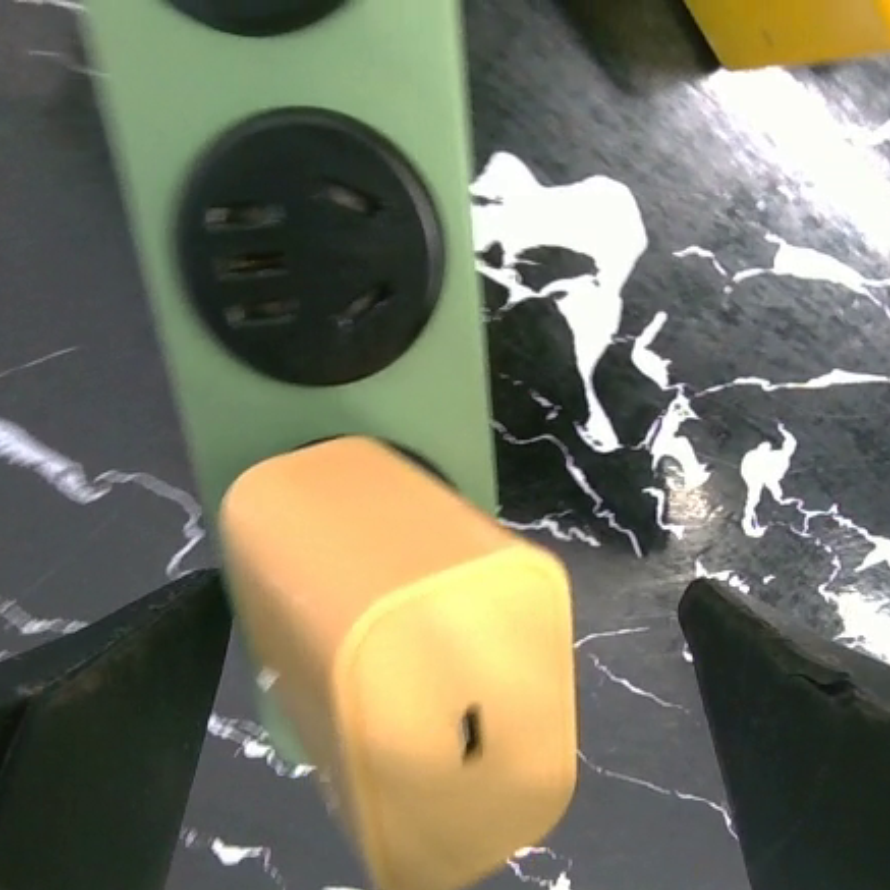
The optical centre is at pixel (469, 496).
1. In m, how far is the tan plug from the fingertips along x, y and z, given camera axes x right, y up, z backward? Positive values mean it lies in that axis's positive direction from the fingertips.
-0.004, 0.007, 0.074
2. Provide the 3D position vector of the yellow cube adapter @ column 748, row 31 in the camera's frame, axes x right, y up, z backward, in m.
0.037, 0.061, -0.103
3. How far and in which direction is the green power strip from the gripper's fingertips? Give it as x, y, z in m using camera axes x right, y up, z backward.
-0.009, 0.072, 0.052
